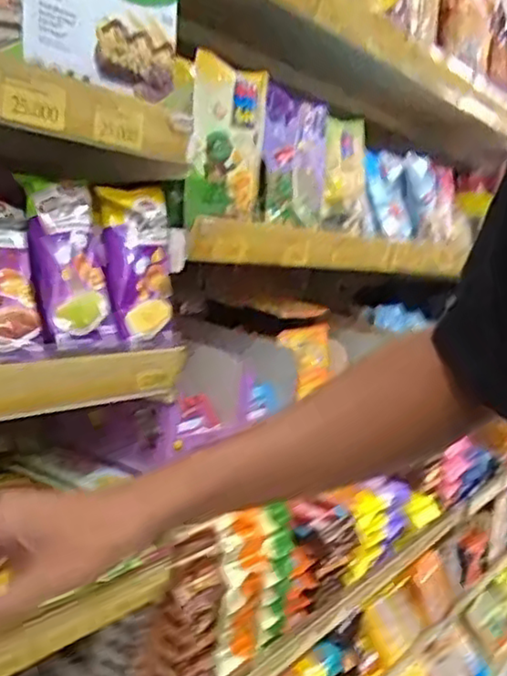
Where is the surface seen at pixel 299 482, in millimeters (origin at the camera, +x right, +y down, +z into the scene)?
(30, 94, 438)

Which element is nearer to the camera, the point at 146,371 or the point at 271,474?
the point at 271,474

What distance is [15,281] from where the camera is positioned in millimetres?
512

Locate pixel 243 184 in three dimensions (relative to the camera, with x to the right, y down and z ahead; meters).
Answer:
(-0.011, -0.146, 0.656)

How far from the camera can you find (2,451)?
0.728m

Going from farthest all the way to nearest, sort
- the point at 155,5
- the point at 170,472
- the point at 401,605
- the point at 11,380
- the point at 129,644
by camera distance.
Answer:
the point at 401,605
the point at 129,644
the point at 155,5
the point at 11,380
the point at 170,472

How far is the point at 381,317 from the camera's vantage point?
1.198m

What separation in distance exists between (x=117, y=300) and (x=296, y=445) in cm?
21.2

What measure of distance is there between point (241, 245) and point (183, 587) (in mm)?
346

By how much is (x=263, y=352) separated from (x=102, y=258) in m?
0.287

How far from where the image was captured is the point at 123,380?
1.860ft

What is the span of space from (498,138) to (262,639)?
1.034 m

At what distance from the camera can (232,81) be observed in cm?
62.4

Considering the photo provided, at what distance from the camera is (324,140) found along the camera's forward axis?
2.559 ft

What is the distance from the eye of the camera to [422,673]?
1.384 m

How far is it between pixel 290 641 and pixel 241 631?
0.126 metres

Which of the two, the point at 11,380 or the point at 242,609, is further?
the point at 242,609

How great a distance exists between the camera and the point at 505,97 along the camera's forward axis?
1286mm

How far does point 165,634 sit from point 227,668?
10.5cm

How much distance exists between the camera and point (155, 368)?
600mm

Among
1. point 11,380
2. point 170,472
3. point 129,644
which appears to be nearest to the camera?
point 170,472

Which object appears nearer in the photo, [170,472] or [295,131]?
[170,472]

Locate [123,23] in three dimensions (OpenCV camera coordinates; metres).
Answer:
(-0.100, -0.240, 0.525)
